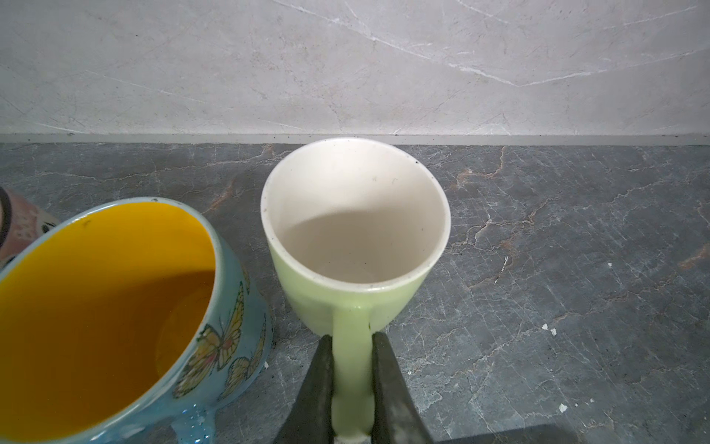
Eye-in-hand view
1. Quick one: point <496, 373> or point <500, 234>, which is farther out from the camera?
point <500, 234>
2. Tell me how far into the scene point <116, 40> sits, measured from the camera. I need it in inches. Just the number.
9.2
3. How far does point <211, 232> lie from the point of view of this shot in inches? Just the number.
4.3
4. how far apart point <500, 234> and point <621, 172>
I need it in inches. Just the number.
8.7
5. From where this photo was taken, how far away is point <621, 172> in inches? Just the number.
12.9
